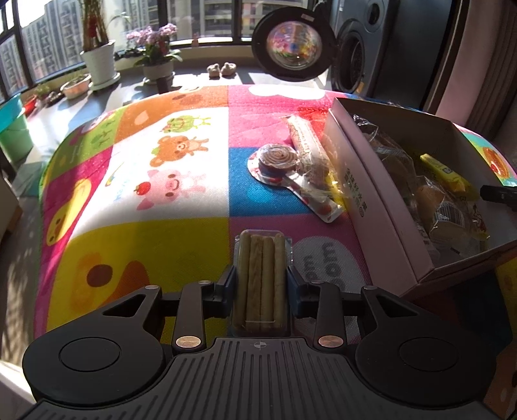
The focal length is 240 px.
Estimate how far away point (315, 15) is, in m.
1.020
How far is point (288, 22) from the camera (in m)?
1.074
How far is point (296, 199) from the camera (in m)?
0.233
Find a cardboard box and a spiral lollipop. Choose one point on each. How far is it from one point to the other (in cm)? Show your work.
Cardboard box: pixel (401, 266), depth ≈ 13.6 cm
Spiral lollipop: pixel (277, 159), depth ≈ 24.6 cm
Difference in the image plane ≈ 11.6 cm
Depth difference = 24.6 − 13.6 = 11.0 cm
Straight-line distance = √(difference in the image plane² + depth difference²) = √(11.6² + 11.0²) = 16.0 cm
